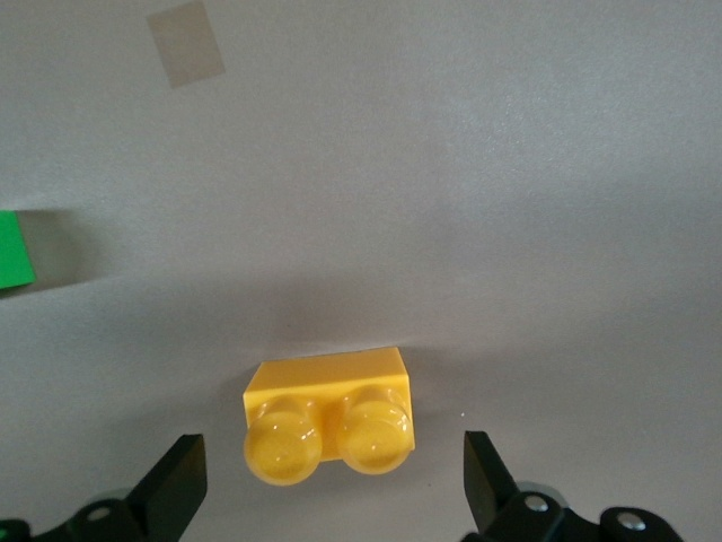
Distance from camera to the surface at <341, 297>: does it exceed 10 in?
nope
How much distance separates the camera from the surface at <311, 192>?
approximately 7.4 in
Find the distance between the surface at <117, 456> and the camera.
approximately 7.7 in
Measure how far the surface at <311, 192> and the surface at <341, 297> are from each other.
approximately 1.9 in
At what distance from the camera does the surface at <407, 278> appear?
approximately 7.7 in
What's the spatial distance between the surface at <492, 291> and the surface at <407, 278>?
approximately 1.5 in
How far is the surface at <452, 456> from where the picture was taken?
approximately 8.1 in
